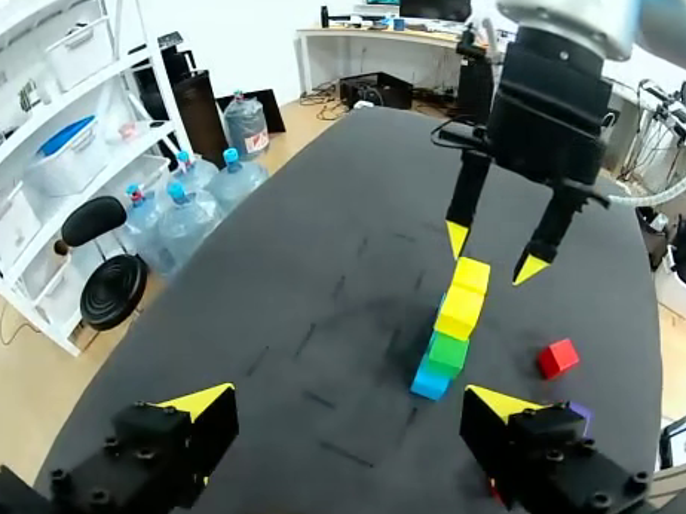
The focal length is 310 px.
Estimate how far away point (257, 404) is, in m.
0.28
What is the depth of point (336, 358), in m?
0.31
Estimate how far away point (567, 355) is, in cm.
25.5
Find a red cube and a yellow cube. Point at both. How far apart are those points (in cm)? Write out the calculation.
Red cube: pixel (560, 357), depth: about 25.6 cm
Yellow cube: pixel (461, 309), depth: about 23.3 cm
Gap across the image: about 13.9 cm
Depth gap = 25.6 - 23.3 = 2.3 cm
Straight-line distance = sqrt(gap across the image^2 + depth gap^2) = sqrt(13.9^2 + 2.3^2) = 14.1 cm
